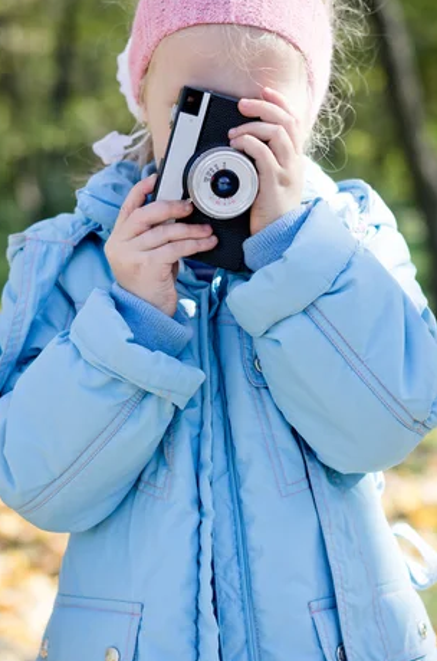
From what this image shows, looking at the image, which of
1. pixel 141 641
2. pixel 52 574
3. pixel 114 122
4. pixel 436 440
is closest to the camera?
pixel 141 641

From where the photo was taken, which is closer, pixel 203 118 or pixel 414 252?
pixel 203 118

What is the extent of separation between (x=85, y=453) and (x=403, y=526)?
69 centimetres

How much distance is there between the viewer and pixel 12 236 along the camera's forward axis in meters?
1.73

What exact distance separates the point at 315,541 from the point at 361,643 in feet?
0.55

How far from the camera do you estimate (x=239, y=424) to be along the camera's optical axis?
1.61 meters

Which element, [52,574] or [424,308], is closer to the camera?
[424,308]

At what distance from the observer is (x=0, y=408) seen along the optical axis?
1625 millimetres

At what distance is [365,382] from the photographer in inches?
60.6

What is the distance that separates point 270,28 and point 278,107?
13 centimetres

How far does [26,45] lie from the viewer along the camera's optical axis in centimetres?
2130

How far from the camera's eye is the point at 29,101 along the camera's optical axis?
25.2 m

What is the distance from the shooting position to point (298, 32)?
5.40 feet

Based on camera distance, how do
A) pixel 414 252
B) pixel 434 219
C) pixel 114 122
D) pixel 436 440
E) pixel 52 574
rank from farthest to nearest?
1. pixel 114 122
2. pixel 414 252
3. pixel 434 219
4. pixel 436 440
5. pixel 52 574

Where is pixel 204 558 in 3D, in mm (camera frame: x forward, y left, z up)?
(1524, 20, -340)

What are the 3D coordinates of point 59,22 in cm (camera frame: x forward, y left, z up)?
(1941, 299, 580)

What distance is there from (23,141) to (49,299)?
17.5 metres

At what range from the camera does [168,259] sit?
1.58 metres

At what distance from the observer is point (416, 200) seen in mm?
8800

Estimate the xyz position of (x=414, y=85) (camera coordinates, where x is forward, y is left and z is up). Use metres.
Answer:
(8.65, -1.64, 2.05)

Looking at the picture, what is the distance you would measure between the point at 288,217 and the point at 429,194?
726cm

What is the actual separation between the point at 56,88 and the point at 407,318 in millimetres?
19012

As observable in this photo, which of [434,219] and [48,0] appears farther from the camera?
[48,0]
